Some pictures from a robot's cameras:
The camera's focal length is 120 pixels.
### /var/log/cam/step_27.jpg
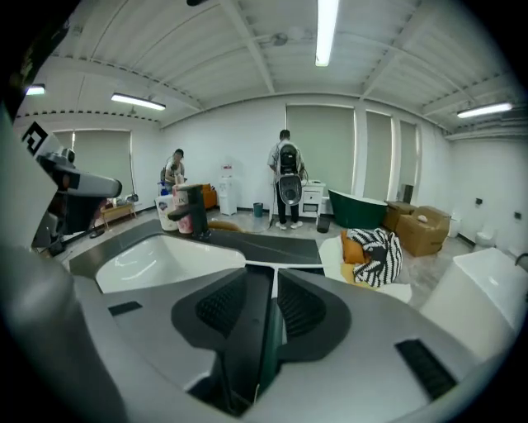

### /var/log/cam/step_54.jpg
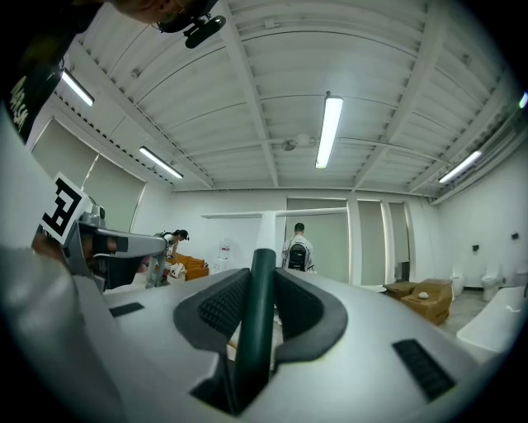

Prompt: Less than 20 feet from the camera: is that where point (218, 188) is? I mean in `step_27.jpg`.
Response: Yes

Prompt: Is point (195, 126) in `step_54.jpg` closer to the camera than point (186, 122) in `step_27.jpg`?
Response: Yes

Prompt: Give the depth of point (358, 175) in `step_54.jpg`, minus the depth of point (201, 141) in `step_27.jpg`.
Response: -2.1 feet

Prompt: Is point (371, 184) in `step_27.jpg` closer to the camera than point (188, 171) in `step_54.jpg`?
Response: Yes

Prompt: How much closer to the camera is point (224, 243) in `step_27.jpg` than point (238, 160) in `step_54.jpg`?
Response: 7.0 feet

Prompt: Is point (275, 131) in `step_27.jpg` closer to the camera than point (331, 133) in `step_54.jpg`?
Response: No

